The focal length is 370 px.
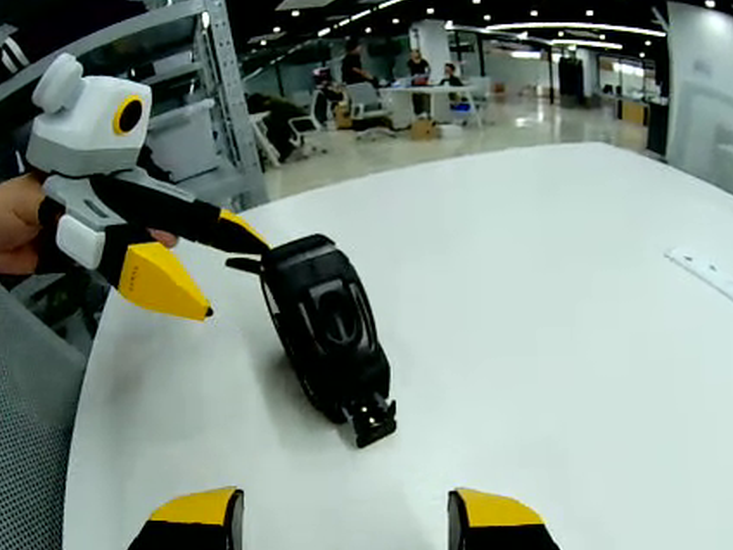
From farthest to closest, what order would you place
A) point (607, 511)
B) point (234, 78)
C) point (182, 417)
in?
point (234, 78) > point (182, 417) > point (607, 511)

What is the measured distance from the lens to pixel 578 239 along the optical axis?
362 millimetres

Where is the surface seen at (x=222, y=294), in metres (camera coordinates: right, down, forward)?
(-0.147, 0.019, 0.353)

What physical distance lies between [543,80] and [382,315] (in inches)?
272.63

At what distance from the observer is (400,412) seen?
20.3 centimetres

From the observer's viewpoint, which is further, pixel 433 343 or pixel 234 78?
pixel 234 78

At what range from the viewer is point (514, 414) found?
18.7 cm

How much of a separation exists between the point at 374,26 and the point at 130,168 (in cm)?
669.5

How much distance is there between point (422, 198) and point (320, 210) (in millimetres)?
151

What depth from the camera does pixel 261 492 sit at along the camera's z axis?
0.162m

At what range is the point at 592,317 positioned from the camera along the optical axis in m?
0.246

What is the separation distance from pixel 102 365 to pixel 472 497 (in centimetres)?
33.5

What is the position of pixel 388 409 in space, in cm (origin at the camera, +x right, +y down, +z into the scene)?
(1.2, 7.2, 18.8)

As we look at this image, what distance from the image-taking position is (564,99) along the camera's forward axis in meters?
5.167

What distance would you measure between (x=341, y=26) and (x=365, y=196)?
6.353m

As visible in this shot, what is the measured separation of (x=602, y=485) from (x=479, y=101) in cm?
552.4

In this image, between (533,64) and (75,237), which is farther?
(533,64)

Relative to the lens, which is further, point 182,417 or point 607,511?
point 182,417

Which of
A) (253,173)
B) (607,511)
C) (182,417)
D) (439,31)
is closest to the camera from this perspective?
(607,511)

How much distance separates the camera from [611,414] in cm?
16.9

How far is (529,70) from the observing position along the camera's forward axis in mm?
5277

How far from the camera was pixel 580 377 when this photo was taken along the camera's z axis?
0.653ft

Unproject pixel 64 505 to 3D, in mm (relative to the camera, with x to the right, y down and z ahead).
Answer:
(-198, 146, 141)
